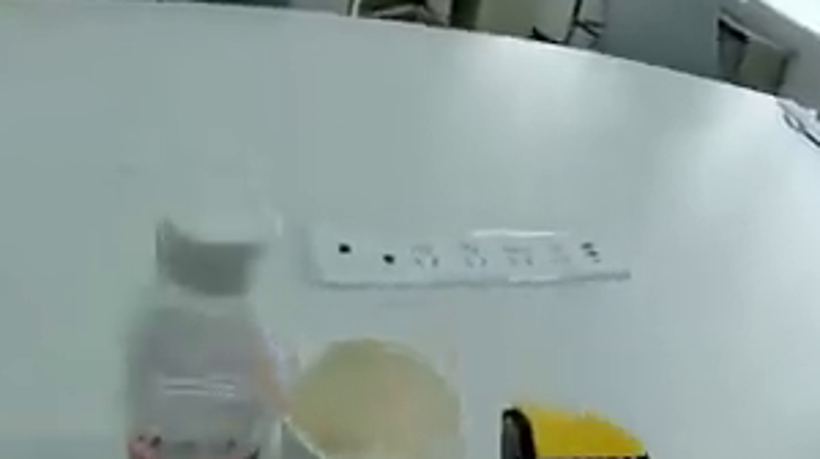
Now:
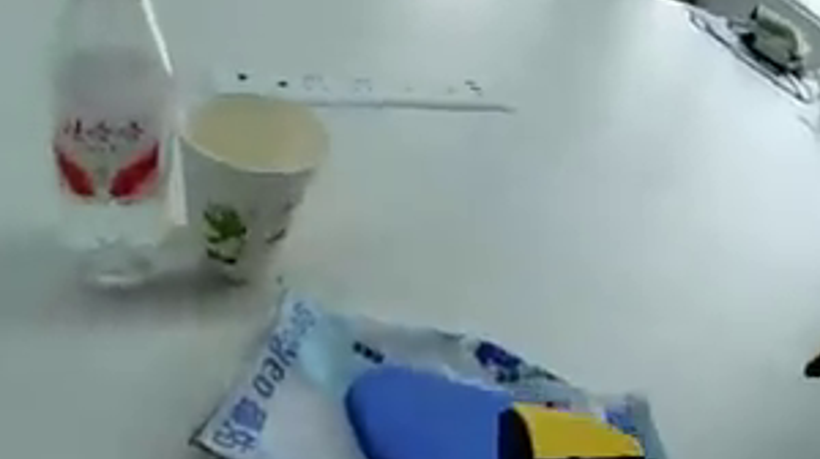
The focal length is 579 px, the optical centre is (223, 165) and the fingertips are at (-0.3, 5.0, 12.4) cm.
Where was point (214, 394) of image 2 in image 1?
out of view
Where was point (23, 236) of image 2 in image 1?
[94, 458]
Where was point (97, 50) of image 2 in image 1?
[187, 360]
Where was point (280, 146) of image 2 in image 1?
[396, 400]
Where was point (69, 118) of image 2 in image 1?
[146, 430]
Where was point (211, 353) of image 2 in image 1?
out of view
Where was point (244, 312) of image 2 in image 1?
out of view
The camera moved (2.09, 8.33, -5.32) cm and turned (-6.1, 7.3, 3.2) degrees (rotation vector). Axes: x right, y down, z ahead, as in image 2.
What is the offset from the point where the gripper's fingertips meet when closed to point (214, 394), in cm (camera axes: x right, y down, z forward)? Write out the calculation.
Match in image 1: out of view, so can't triangulate
Depth ≈ 24.7 cm
Right of the camera ≈ -0.4 cm
Down from the camera ≈ 10.3 cm
From the fingertips = (right, down, depth) - fingertips = (-0.4, 10.3, 24.7) - (-0.3, 5.0, 12.4) = (-0.1, 5.3, 12.3) cm
Is that point where the fingertips would close? no
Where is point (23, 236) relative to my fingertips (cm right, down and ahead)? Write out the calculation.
Match in image 1: (94, 458)
Lens distortion: too large to triangulate
Depth ≈ 31.0 cm
Right of the camera ≈ -11.3 cm
Down from the camera ≈ 4.0 cm
From the fingertips = (right, down, depth) - fingertips = (-11.3, 4.0, 31.0) - (-0.3, 5.0, 12.4) = (-11.0, -1.0, 18.6) cm
Is that point where the fingertips would close? no
